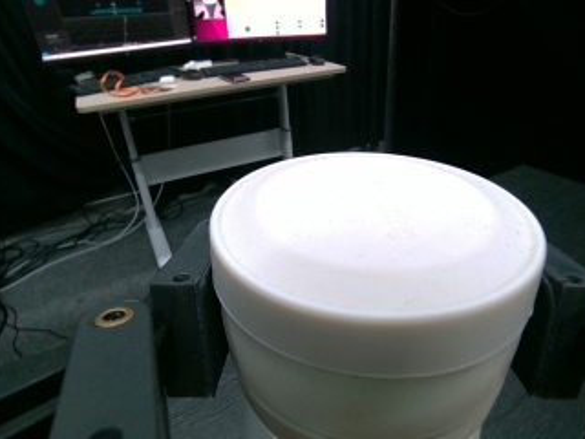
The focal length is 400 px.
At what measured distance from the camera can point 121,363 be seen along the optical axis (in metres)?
0.06

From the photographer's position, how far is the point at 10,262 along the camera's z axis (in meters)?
1.76

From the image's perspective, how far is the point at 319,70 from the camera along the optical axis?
149.5 cm

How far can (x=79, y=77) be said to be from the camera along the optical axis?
4.847 feet

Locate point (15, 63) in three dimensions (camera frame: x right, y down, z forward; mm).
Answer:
(-1067, -605, 1598)

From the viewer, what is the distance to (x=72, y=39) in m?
1.43

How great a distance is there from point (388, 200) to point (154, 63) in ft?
5.63

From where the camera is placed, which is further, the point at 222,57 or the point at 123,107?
the point at 222,57

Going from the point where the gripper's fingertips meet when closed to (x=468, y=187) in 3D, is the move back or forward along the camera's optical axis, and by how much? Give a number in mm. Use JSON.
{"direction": "back", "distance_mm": 28}

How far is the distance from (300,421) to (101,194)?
2.13 m

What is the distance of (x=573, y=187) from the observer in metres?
0.35

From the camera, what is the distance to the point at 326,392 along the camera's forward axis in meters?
0.06

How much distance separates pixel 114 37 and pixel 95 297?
0.96m

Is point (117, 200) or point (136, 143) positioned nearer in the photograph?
point (136, 143)

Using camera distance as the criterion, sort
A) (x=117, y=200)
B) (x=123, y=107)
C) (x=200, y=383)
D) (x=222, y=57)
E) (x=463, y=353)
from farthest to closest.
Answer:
(x=117, y=200)
(x=222, y=57)
(x=123, y=107)
(x=200, y=383)
(x=463, y=353)

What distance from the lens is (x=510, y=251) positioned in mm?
65

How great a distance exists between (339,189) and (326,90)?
214.7 cm

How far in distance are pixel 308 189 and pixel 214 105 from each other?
1.77 metres

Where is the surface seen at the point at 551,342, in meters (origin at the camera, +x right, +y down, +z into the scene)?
(0.049, 0.023, 0.071)

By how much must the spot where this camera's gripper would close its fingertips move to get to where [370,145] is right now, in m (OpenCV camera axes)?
(0.471, -0.470, 2.340)

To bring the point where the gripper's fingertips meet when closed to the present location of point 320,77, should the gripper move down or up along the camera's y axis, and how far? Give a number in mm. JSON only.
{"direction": "up", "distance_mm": 543}

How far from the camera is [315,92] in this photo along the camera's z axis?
2078 mm

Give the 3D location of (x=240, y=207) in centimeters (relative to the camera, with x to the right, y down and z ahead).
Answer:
(-1.0, -0.2, 7.9)

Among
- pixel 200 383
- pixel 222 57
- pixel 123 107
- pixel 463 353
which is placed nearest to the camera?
pixel 463 353

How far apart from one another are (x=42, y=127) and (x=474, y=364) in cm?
200.5

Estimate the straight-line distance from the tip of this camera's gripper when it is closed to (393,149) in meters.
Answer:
1.39

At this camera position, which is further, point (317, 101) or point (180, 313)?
point (317, 101)
